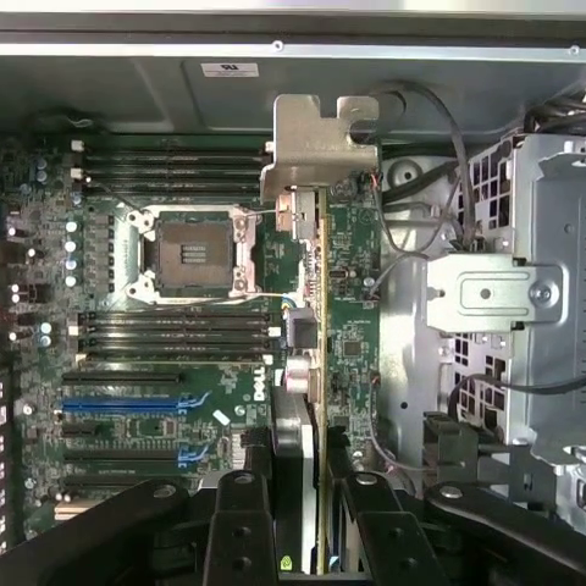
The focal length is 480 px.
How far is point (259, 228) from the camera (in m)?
0.367
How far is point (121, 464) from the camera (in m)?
0.375
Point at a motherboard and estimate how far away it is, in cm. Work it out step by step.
Location: (158, 286)
Edge pixels: (4, 338), (377, 300)
Span in the image = √((377 − 4)² + (338 − 300)²) = 375 px
Physical span ≈ 28.9 cm
Distance from the camera = focal length × physical span / span in the image = 480 × 28.9 / 375 = 37.0 cm
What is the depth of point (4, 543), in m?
0.362
